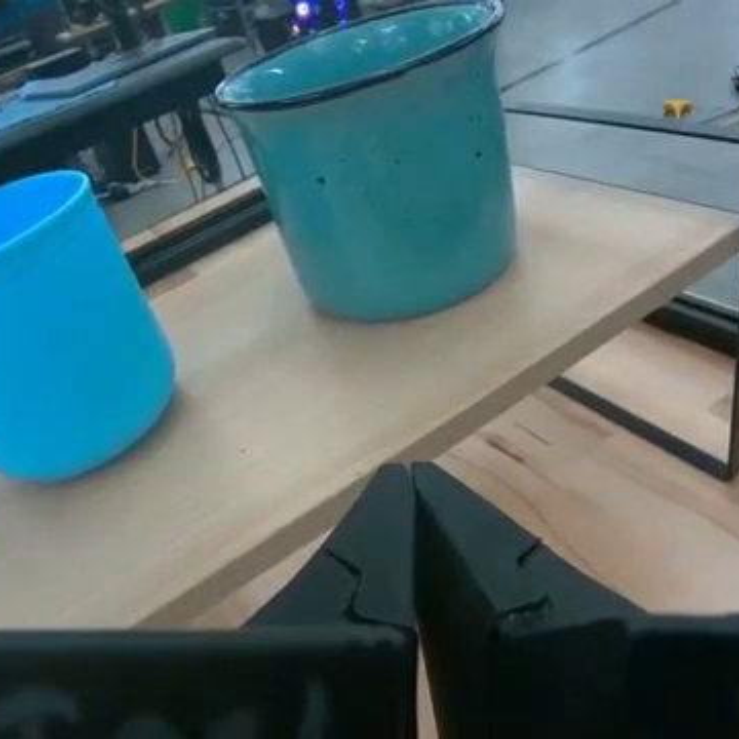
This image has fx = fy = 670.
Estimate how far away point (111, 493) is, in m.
0.237
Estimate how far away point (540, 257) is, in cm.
27.8
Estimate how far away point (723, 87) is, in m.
2.676
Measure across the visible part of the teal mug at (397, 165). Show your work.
True span ≈ 9.2 cm
Opposite edges: (269, 201), (506, 135)
Apparent span = sqrt((506 - 269)^2 + (201 - 135)^2) = 246 px
